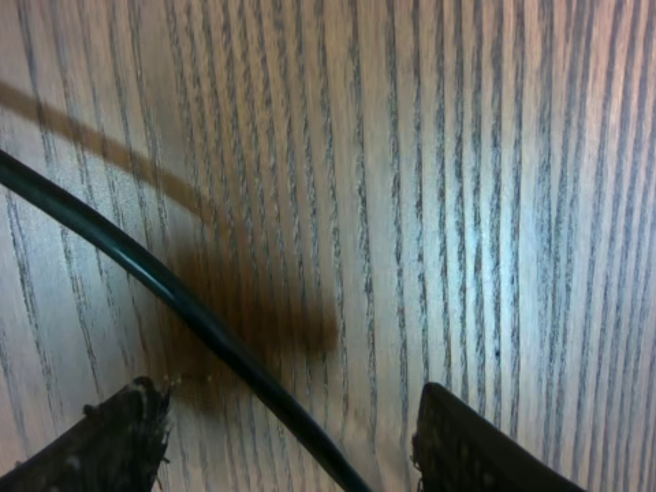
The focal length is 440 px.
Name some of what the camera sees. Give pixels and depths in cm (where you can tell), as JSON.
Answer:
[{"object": "thin black cord", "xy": [137, 267]}, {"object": "wood-grain table", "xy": [520, 163], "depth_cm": 11.6}]

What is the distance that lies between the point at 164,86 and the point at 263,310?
57mm

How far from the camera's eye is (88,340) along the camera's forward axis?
0.339ft

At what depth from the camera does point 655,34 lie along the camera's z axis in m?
0.12

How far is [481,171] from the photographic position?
11.4 centimetres

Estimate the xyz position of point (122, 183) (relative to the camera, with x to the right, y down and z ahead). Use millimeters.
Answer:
(-47, -14, 97)

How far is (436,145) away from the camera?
111 millimetres

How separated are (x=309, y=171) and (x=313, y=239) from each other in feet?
0.06

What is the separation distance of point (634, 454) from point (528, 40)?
0.13 m

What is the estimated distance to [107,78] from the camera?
92mm

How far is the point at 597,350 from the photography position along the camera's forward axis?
13.4cm

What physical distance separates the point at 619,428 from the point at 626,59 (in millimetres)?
107

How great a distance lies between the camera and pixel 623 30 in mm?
113

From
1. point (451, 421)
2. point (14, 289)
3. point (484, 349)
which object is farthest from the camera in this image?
point (484, 349)

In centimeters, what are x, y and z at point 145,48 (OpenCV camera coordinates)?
(-3.9, -4.2, 9.2)

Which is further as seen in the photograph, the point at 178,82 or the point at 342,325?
the point at 342,325

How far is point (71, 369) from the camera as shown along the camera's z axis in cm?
10.4

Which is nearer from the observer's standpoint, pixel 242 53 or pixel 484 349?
pixel 242 53
